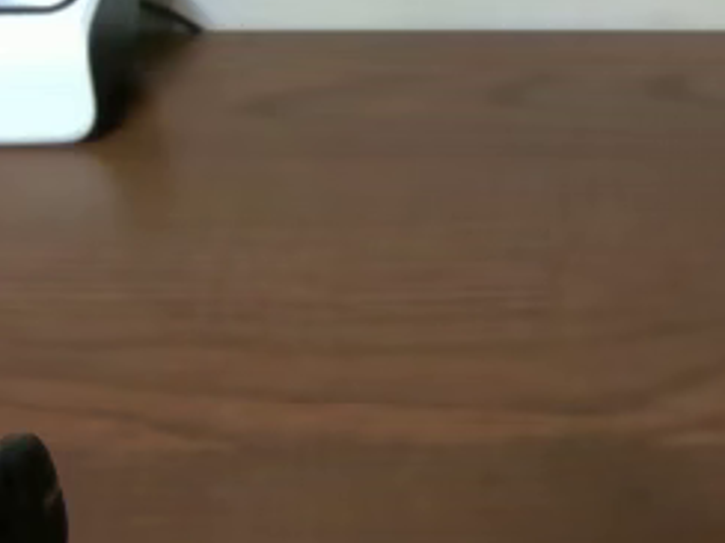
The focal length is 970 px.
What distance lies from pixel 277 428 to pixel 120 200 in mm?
171

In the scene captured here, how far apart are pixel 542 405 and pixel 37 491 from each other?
0.241 metres

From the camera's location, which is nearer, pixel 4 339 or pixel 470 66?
pixel 4 339

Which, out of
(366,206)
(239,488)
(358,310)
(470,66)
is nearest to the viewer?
(239,488)

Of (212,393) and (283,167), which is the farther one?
(283,167)

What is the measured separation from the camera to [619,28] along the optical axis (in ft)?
1.847

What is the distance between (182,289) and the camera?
0.398m

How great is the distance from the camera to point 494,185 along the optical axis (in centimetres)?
43.4

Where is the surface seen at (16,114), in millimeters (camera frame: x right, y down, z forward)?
(-162, -76, 490)

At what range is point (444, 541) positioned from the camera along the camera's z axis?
286mm

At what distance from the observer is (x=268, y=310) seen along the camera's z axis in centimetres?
38.1

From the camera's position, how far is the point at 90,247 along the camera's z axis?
0.428 m

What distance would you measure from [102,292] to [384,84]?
0.653 feet

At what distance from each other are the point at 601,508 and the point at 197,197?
0.797 ft

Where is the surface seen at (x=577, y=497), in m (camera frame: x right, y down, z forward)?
(0.065, 0.068, 0.291)

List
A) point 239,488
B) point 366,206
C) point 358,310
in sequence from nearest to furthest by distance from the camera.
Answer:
point 239,488
point 358,310
point 366,206

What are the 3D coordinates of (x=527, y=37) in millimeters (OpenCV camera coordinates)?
(98, -141, 563)

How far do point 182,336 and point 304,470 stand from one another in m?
0.085

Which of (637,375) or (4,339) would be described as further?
(4,339)

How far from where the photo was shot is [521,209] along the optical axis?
417 millimetres

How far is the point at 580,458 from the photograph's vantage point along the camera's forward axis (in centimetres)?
30.3

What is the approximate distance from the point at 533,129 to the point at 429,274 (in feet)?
0.420

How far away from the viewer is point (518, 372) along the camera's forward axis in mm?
337
